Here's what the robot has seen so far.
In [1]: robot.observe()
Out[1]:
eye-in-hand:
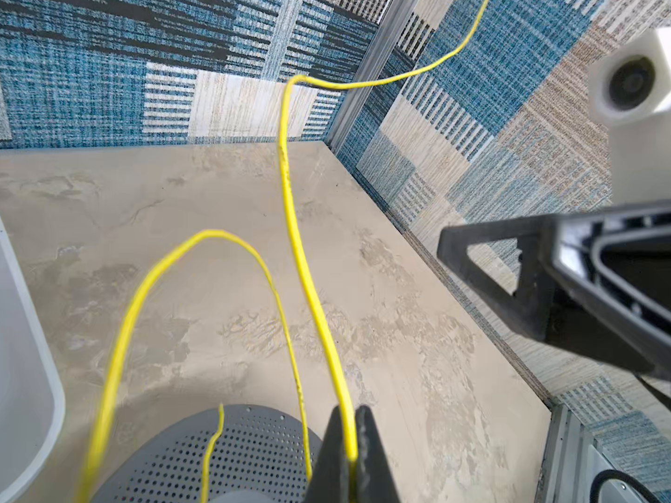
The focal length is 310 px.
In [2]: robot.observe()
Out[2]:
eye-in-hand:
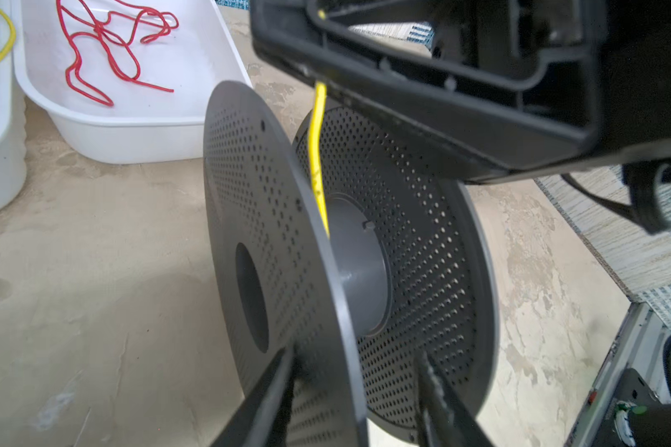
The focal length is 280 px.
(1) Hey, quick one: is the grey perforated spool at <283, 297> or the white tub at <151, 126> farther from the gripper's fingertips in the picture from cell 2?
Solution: the white tub
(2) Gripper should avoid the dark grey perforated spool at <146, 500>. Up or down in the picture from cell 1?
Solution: up
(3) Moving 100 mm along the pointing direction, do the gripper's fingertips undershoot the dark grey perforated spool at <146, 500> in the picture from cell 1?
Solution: nope
